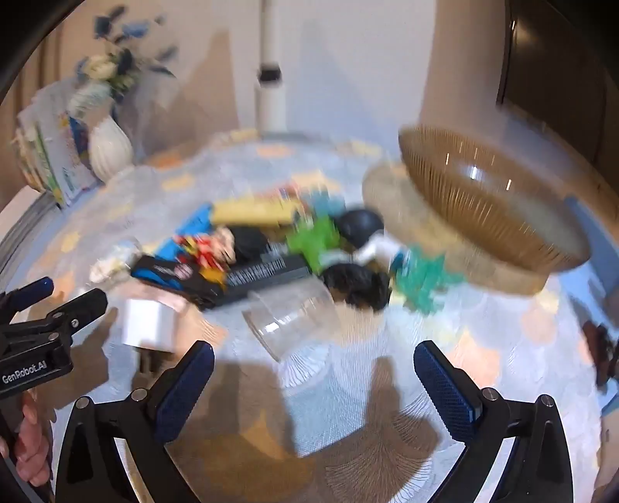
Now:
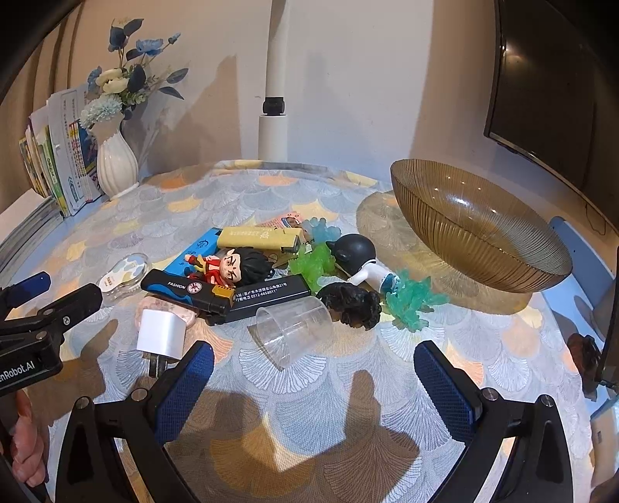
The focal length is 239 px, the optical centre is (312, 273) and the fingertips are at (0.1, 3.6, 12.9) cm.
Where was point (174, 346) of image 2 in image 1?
[164, 336]
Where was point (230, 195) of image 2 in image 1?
[225, 169]
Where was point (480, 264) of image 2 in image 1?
[497, 240]
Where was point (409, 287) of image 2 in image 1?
[421, 266]
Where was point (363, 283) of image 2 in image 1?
[370, 262]
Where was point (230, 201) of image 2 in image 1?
[225, 175]
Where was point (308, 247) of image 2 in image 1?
[309, 221]
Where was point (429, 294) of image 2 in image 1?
[443, 274]
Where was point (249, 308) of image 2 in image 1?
[244, 292]
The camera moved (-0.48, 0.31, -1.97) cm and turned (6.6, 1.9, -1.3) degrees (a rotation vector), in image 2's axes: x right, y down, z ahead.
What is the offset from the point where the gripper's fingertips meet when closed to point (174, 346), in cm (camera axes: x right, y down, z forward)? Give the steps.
Match in image 1: (164, 336)
Lens distortion: too large to triangulate
Depth ≈ 12.6 cm
Right of the camera ≈ -8.6 cm
Down from the camera ≈ 4.5 cm
Offset = (right, down, depth) − fingertips = (-8.6, 4.5, 12.6) − (0.1, 3.6, 12.9) = (-8.7, 0.9, -0.3) cm
Between the fingers? no
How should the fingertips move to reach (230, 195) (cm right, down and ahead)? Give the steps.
Match in image 1: (225, 169)
Lens distortion: too large to triangulate
Depth ≈ 28.8 cm
Right of the camera ≈ -10.7 cm
Down from the camera ≈ -10.3 cm
Offset = (right, down, depth) − fingertips = (-10.7, -10.3, 28.8) − (0.1, 3.6, 12.9) = (-10.8, -13.9, 15.9) cm
Between the fingers? no
